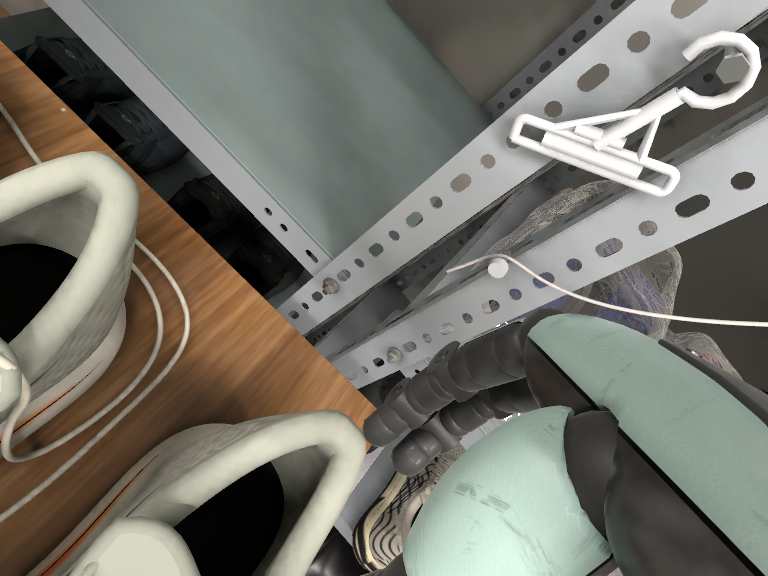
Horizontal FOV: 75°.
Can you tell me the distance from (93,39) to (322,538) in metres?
0.43

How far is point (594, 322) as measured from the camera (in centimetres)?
10.0

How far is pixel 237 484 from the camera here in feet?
0.91

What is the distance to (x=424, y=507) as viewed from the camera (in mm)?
85

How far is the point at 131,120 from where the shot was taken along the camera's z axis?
2.212ft

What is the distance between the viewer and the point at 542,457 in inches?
2.84

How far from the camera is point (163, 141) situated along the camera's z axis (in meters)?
0.72

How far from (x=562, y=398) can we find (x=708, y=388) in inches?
0.91

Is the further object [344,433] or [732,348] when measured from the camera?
[732,348]

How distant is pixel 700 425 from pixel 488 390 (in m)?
0.10

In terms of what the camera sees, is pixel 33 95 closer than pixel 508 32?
Yes

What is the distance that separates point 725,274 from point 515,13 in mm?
469

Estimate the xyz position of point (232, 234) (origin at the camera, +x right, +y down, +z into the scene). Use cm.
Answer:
(-23.6, -8.3, 78.4)

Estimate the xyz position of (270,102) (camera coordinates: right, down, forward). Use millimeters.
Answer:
(-105, -172, 467)

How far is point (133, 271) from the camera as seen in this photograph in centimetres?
32.4

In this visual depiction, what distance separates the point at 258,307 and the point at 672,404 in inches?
12.80

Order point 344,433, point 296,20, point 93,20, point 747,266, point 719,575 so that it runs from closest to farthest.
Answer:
point 719,575, point 344,433, point 93,20, point 296,20, point 747,266

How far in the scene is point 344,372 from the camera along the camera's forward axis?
0.53 metres

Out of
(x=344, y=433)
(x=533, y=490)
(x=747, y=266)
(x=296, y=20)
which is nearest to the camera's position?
(x=533, y=490)

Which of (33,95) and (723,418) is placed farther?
(33,95)

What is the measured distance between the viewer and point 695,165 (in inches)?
10.19

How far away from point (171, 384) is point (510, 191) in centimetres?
57.4

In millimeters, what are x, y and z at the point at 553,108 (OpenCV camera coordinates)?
(236, -250, 700)
